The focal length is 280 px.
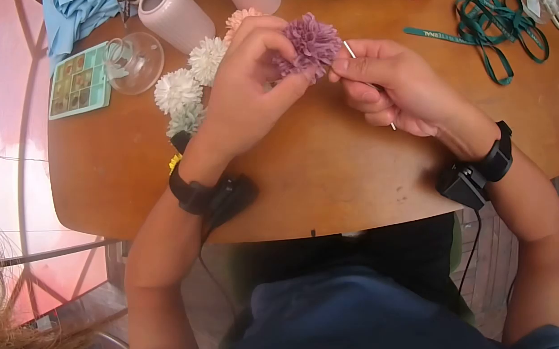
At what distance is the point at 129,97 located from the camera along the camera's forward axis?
1.260ft

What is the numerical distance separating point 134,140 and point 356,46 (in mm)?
341

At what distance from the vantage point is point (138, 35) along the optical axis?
1.148ft

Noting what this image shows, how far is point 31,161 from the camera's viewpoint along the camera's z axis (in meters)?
0.761

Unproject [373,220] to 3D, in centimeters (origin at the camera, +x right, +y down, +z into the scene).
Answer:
(11.3, 5.6, 31.6)

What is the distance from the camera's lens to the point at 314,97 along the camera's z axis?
12.85 inches

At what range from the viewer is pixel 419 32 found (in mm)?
301

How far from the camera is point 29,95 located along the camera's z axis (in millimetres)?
701

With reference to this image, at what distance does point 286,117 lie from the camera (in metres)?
0.336

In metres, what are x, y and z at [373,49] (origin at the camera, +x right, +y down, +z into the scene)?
(0.087, -0.109, 0.221)

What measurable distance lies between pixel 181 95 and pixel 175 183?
0.418 ft

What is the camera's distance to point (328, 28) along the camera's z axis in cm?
21.2

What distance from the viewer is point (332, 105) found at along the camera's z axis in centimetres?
32.4

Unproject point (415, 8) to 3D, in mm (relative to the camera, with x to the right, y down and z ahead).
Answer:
(197, -222, 299)
